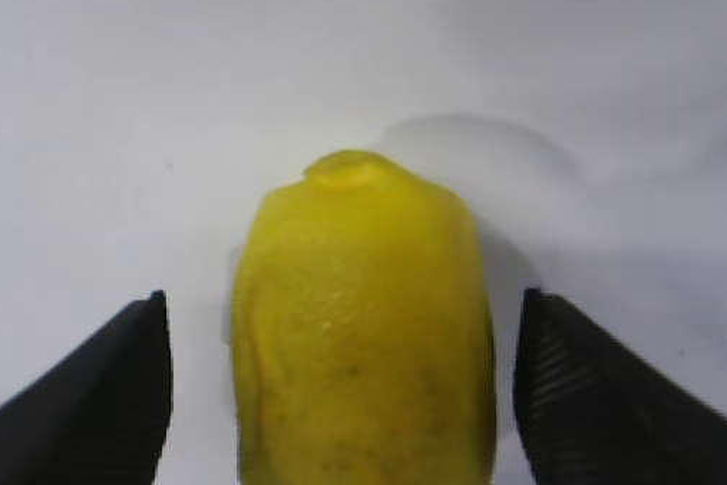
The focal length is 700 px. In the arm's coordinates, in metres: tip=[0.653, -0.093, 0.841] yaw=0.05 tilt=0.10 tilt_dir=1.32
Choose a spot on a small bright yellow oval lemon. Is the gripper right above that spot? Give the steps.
Small bright yellow oval lemon: at (360, 380)
Going straight down, the gripper lands at: (342, 342)
Error right in the image: about 0.001 m
Error up in the image: about 0.009 m, after correcting for the viewing angle (in raw pixels, the point is below the landing spot)
Image right, in the arm's axes = (cos(yaw), sin(yaw)) = (cos(0.05), sin(0.05)) = (0.999, 0.050)
Image up, in the arm's axes = (-sin(yaw), cos(yaw)) = (-0.050, 0.999)
Move = error right * image right + error up * image up = 0.001 * (0.999, 0.050) + 0.009 * (-0.050, 0.999) = (0.001, 0.009) m
Target = tip + move = (0.653, -0.093) + (0.001, 0.009) = (0.654, -0.084) m
Distance to move = sqrt(0.001^2 + 0.009^2) = 0.009 m
Lined up (within 0.02 m)? 0.009 < 0.02, so yes
